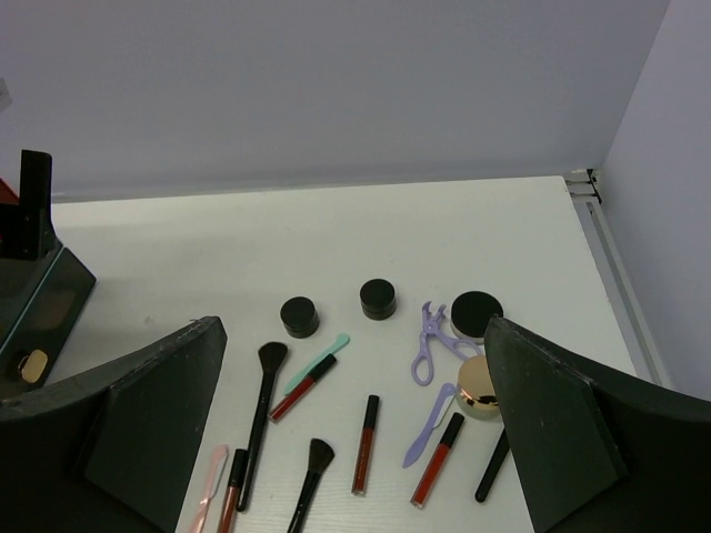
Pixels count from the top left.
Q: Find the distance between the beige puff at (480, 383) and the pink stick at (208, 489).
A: 0.310 m
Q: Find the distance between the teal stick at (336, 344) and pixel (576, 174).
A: 0.491 m
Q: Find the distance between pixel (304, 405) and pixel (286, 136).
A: 0.421 m
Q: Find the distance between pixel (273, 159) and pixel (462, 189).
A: 0.317 m
